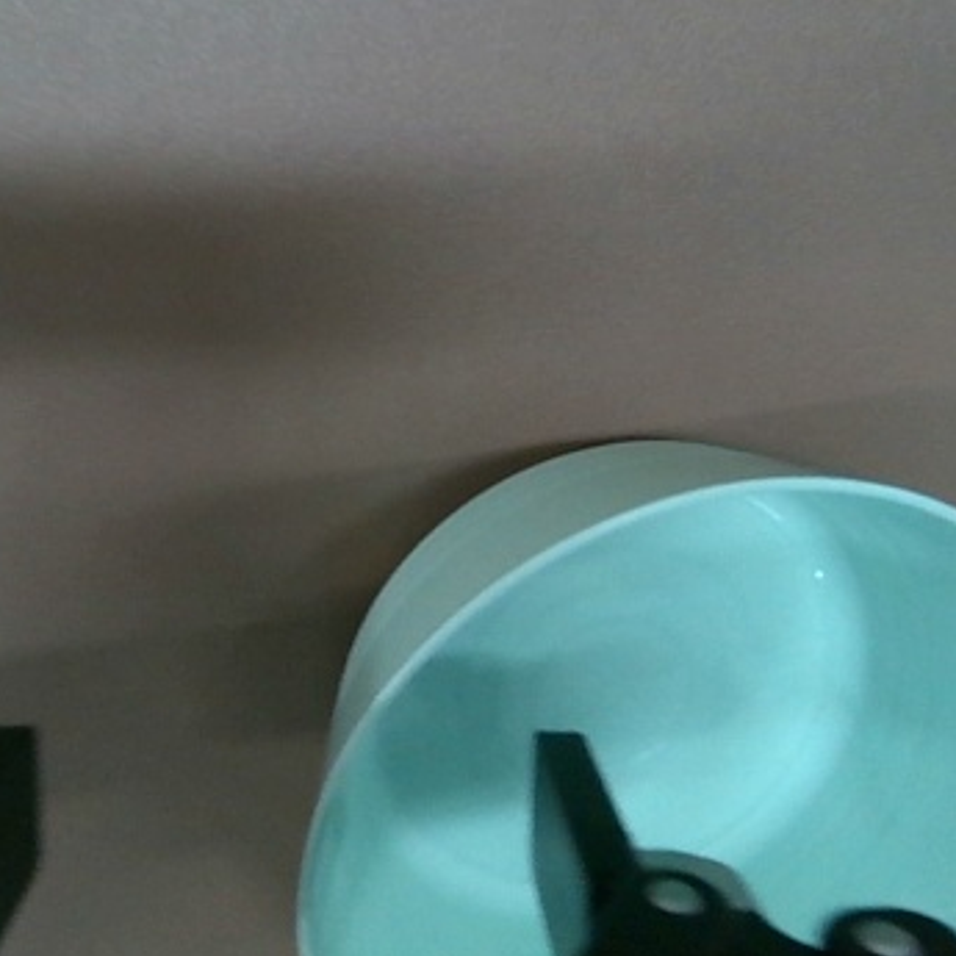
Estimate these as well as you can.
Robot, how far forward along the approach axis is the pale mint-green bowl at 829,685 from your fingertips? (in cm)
3.5
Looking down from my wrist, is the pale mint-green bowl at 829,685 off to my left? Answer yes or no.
no
